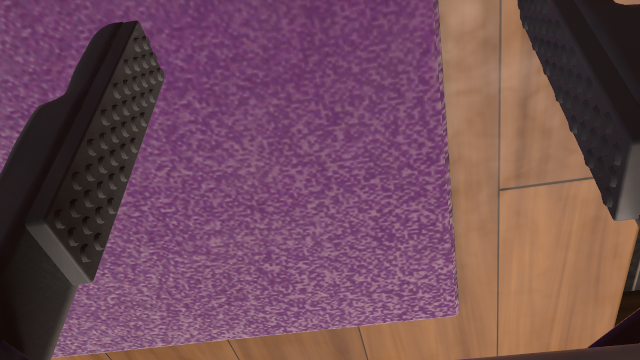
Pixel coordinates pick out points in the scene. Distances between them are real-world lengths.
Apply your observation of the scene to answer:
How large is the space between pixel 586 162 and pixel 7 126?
38.2 centimetres

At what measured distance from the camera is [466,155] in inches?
16.42

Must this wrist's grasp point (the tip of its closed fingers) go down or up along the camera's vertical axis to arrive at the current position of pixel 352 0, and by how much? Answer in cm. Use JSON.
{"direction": "up", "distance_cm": 6.2}

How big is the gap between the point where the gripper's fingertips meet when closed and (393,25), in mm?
213

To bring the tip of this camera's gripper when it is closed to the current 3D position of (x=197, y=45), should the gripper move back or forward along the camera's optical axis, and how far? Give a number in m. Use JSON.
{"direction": "forward", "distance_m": 0.213}

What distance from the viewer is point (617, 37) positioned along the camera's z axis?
9.0 centimetres

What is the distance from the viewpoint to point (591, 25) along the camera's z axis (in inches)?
3.71

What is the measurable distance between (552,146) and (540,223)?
3.15 inches

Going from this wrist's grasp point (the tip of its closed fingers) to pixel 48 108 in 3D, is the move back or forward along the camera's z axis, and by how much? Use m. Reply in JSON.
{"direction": "back", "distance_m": 0.021}

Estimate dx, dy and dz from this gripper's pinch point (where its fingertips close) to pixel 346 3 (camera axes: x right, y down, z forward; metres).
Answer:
(0.013, -0.061, 0.194)

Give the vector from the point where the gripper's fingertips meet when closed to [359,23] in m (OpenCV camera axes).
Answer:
(0.020, -0.052, 0.202)

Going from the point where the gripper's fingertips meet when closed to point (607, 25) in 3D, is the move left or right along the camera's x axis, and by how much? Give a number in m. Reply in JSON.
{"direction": "right", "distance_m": 0.043}

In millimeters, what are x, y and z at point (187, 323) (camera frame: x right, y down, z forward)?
(-121, 131, 544)

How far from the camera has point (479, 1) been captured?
33.7 centimetres

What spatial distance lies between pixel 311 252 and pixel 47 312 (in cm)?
38.5

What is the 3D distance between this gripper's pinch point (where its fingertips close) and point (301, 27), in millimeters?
211

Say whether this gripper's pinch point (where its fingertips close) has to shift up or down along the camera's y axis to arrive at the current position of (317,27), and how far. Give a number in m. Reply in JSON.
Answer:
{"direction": "up", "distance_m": 0.050}

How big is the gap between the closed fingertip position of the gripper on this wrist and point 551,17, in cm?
4.7

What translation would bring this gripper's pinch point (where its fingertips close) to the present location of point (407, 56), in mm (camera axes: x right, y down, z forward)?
(49, -36, 217)

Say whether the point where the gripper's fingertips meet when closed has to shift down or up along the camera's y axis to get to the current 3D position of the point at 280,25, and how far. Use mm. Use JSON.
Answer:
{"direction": "up", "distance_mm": 51}
